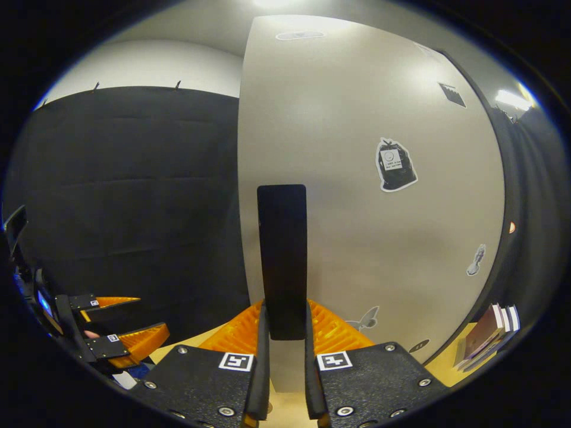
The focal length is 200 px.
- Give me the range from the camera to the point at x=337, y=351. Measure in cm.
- approximately 6.9 cm
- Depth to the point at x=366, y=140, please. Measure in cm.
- approximately 15.1 cm
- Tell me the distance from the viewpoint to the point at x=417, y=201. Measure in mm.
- approximately 138 mm
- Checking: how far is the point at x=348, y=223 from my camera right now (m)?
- approximately 0.157 m
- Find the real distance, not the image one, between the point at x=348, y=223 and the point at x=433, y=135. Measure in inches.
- approximately 5.3 in
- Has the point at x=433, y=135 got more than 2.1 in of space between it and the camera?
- yes
